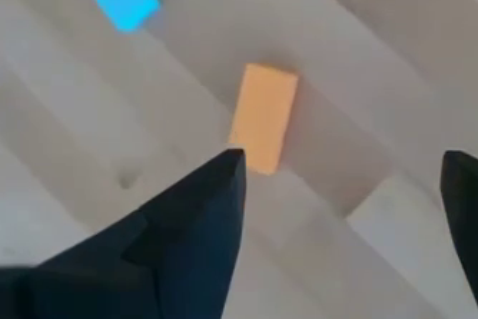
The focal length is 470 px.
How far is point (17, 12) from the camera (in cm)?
33.0
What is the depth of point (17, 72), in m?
0.336
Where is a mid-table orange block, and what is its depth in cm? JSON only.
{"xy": [264, 118], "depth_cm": 27.3}
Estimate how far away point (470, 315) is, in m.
0.264
